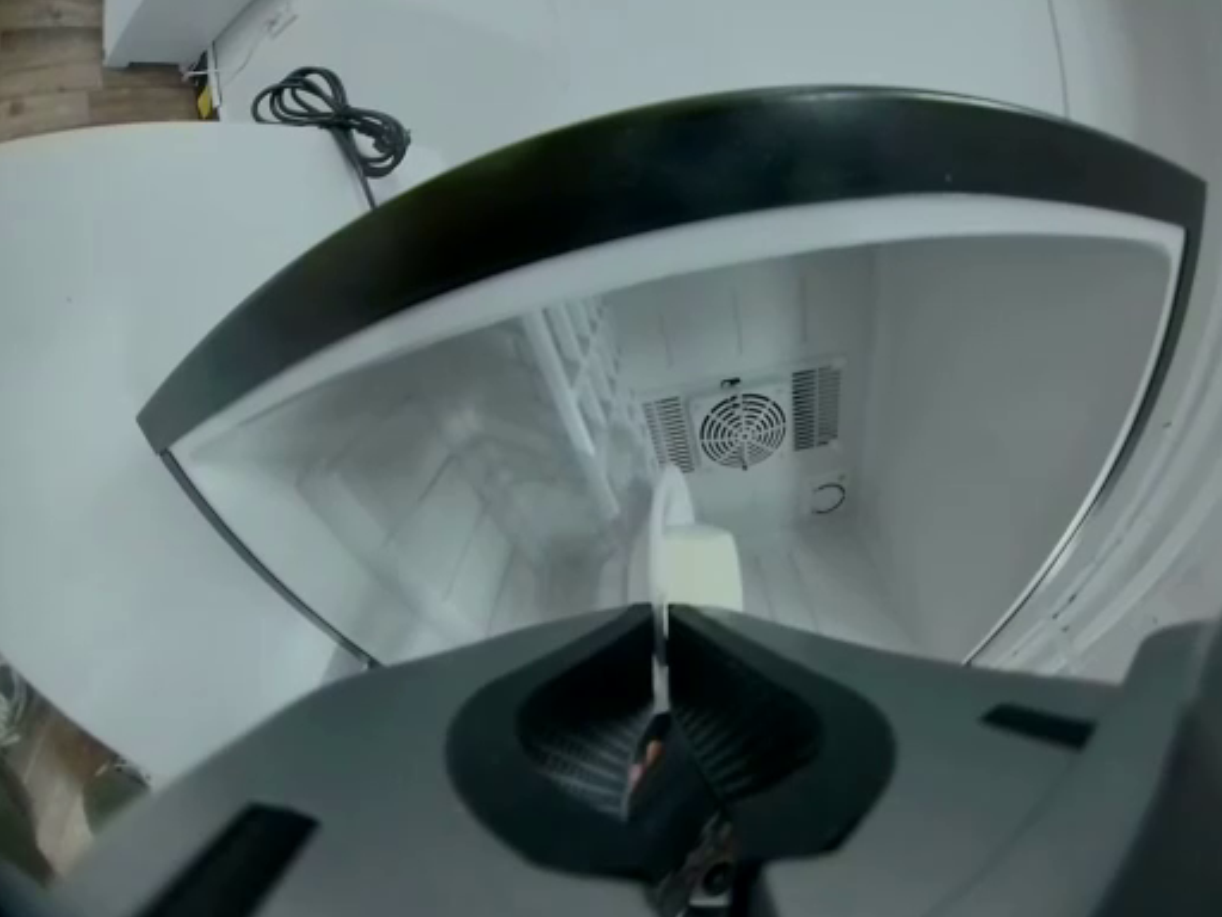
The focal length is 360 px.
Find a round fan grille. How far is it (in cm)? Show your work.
Position in the image: (743, 431)
Edge pixels: (700, 429), (784, 429)
Size in pixels = 784 - 700 = 84 px
Real size: about 7.8 cm
Depth = focal length * real size / size in pixels = 360 * 7.8 / 84 = 33.4 cm
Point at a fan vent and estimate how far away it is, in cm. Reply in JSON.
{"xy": [817, 390], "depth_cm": 31.2}
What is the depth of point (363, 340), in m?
0.065
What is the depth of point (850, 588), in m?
0.341
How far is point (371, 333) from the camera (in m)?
0.064
